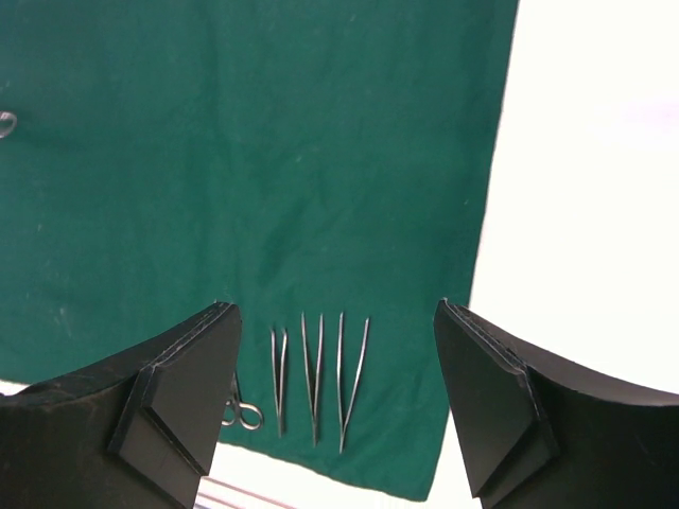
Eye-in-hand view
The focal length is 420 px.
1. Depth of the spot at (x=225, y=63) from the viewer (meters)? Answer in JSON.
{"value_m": 0.281}
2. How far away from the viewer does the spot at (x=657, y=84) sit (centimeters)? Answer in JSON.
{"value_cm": 22.0}
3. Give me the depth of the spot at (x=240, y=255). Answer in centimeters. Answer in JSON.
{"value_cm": 33.1}
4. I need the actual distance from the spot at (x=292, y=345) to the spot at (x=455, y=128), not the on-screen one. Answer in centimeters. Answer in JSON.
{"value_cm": 20.8}
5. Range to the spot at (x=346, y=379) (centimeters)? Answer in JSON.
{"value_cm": 34.1}
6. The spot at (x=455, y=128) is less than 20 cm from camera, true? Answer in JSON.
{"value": false}
